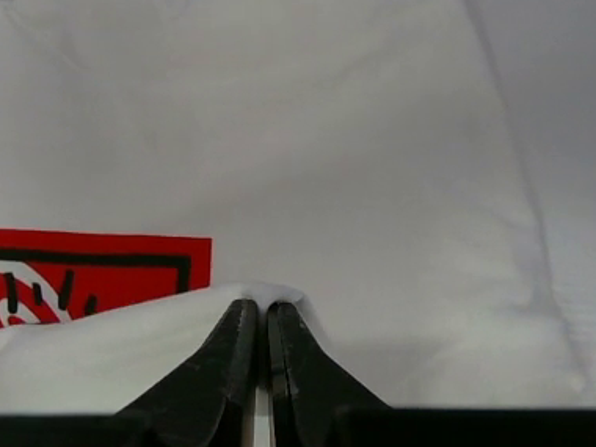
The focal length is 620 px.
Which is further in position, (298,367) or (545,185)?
(545,185)

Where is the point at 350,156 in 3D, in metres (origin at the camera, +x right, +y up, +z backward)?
(0.025, 0.033, -0.306)

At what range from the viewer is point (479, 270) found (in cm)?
29.2

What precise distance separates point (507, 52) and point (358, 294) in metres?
0.14

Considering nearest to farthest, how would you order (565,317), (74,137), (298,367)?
(298,367)
(565,317)
(74,137)

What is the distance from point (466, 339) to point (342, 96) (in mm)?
130

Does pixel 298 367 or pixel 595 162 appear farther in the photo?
pixel 595 162

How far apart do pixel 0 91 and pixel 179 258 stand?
140 mm

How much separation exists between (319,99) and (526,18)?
0.345ft

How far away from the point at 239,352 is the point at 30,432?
77mm

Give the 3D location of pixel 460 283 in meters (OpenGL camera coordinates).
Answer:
(0.075, -0.028, -0.293)

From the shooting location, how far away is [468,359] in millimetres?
289

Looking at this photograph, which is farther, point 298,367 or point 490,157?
point 490,157

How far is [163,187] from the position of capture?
0.32 meters

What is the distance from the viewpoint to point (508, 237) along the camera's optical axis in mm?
292

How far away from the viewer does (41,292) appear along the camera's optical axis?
0.32 metres

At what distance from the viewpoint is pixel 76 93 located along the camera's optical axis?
328 mm

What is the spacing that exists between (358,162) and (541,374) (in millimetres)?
128

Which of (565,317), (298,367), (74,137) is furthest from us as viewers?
(74,137)

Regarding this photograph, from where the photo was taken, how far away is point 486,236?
0.964ft

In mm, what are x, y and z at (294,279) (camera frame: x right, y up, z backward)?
(-2, -28, -305)

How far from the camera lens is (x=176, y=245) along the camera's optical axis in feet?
1.04

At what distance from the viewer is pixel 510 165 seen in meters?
0.29
